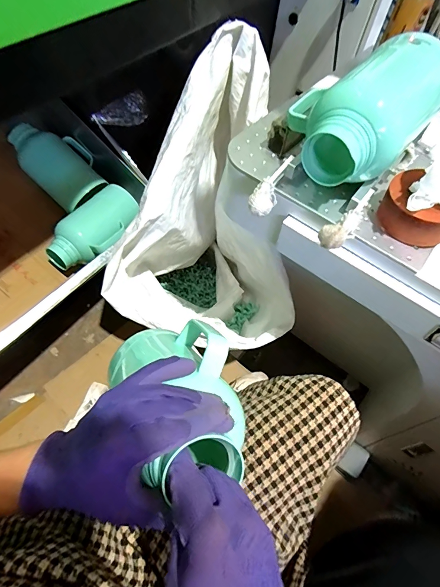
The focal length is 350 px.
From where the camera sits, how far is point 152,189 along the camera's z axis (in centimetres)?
75.6

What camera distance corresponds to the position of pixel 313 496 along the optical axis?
0.393 meters

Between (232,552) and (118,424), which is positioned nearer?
(232,552)

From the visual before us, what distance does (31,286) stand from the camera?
0.843 meters

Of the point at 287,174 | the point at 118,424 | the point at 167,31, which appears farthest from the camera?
the point at 167,31

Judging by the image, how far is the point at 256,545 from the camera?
21.7 centimetres

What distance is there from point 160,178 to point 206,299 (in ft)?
1.503

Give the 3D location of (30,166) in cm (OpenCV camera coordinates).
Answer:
(-48.2, -32.3, 88.3)

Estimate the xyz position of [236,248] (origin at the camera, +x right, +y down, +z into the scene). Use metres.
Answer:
(0.043, -0.117, 0.912)

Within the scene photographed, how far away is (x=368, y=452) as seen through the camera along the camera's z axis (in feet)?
2.649

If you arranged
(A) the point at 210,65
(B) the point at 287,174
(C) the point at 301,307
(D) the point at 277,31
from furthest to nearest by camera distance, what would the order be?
1. (D) the point at 277,31
2. (C) the point at 301,307
3. (A) the point at 210,65
4. (B) the point at 287,174

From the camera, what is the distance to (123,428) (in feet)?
0.846

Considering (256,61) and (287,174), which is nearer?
(287,174)

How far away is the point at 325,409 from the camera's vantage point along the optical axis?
0.408m

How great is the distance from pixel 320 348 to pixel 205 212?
0.534m

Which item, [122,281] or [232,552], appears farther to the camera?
[122,281]

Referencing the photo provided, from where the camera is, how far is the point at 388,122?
43.2cm

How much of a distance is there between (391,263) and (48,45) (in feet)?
1.805

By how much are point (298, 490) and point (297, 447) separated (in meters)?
0.049

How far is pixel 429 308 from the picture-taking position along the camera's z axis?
0.465 metres

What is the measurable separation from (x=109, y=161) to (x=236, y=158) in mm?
658

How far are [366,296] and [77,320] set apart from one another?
773 millimetres

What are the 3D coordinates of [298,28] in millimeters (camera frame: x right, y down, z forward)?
(270, -906, 1187)
